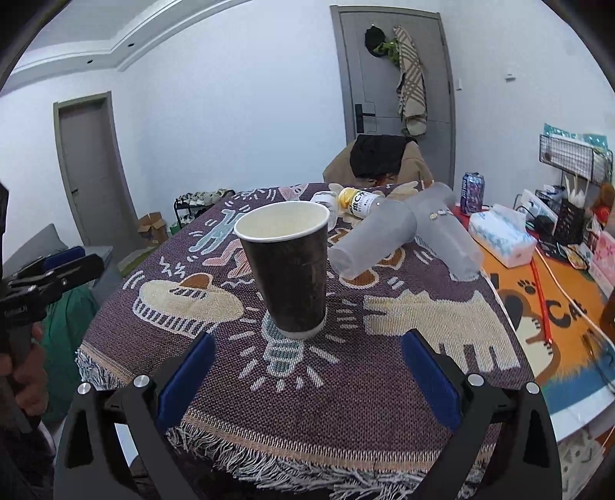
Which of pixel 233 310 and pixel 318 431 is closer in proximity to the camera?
pixel 318 431

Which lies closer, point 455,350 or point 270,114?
point 455,350

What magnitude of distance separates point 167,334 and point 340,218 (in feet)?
1.40

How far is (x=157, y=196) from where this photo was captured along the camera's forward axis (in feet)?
7.37

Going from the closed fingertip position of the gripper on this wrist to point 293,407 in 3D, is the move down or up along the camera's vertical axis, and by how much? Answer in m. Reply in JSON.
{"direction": "down", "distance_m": 0.095}

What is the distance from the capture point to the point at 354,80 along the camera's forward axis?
4.448ft

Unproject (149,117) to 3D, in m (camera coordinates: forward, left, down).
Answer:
(1.716, 1.668, -1.544)

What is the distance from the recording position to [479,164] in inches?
44.48

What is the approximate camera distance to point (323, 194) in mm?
501

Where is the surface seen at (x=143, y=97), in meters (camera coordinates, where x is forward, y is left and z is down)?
(1.589, 1.766, -1.777)

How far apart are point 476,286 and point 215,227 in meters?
0.58

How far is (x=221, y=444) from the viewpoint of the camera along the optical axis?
0.501 feet

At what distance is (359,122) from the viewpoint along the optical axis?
1.54 metres

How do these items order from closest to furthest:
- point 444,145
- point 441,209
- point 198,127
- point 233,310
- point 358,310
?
1. point 358,310
2. point 233,310
3. point 441,209
4. point 444,145
5. point 198,127

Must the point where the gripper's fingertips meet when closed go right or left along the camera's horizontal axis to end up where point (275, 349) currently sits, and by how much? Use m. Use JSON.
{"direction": "left", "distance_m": 0.037}

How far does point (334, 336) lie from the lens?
10.10 inches

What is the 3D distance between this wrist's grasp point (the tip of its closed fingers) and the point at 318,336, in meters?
0.14

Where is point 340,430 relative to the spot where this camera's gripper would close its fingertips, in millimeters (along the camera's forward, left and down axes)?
(34, -27, 106)

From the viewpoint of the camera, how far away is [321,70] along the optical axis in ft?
4.45

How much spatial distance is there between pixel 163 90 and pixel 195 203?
1.30 m

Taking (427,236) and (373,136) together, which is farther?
(373,136)

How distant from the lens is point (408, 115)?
130.7cm

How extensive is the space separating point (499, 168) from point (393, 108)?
926 millimetres

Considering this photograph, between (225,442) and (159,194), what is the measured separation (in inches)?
109.74

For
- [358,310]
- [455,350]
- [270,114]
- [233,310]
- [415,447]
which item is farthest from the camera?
[270,114]

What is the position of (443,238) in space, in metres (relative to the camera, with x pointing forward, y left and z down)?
(0.330, -0.217, -0.039)

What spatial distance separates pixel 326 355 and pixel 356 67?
6.279ft
